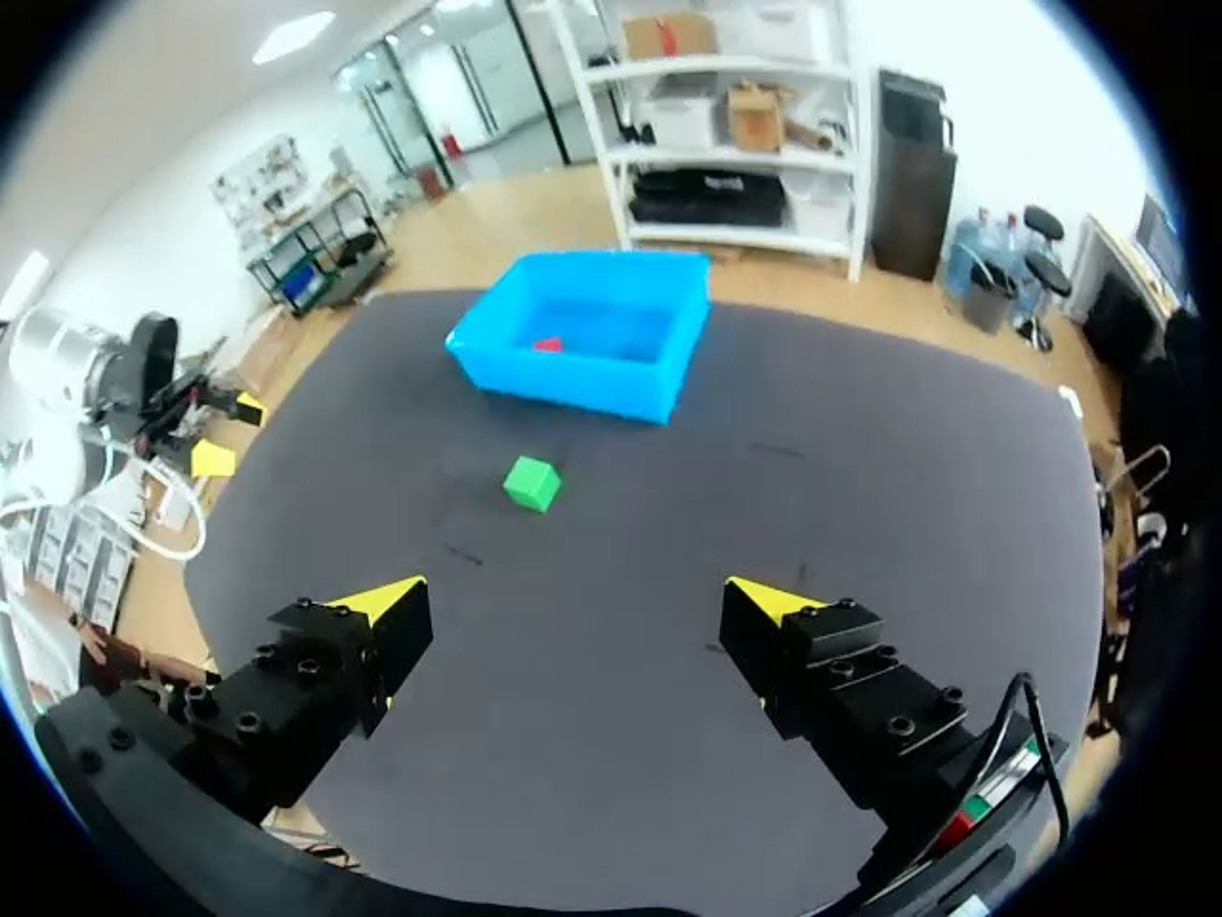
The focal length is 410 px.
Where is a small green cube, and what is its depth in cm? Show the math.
Position in the image: (533, 482)
Edges: (508, 470), (555, 494)
Apparent span = √((555 - 508)² + (494 - 470)²) = 53 px
True span ≈ 4.3 cm
Depth = focal length · true span / apparent span = 410 · 4.3 / 53 = 33.3 cm
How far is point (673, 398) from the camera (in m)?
0.344
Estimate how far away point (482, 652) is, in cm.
27.0
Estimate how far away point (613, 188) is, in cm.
158.3
